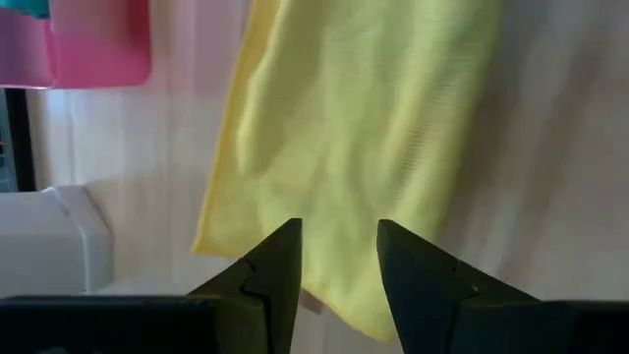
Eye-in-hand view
| gripper advance to level with the cloth seen at [359, 77] | 7.9 centimeters |
| the cloth seen at [359, 77] side relative to gripper (left/right) | right |
| in-hand camera vertical offset from the gripper's centerline to the cloth seen at [359, 77] | 4.9 centimeters up |
